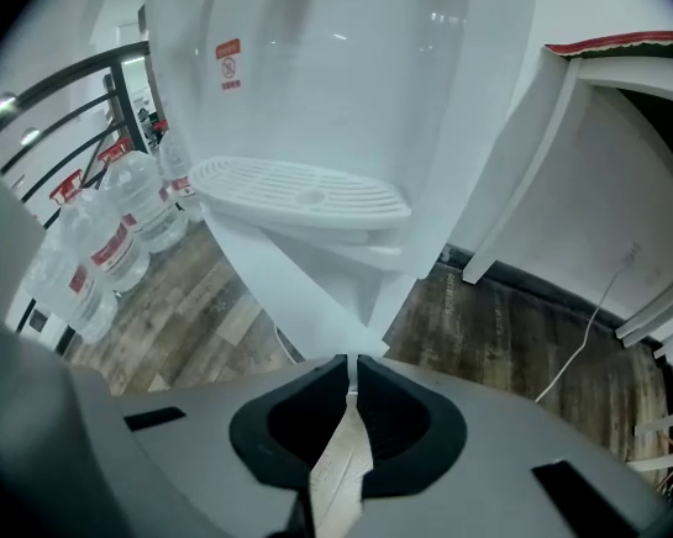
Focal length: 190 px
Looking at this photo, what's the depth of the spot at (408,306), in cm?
54.0 centimeters.
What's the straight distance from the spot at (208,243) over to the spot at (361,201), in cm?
86.9 centimeters.
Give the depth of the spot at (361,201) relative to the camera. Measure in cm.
11.4 centimeters.
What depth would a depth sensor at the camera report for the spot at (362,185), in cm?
12.2 centimeters.
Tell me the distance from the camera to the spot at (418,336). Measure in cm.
48.4 centimeters.
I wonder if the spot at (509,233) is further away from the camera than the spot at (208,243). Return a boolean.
False
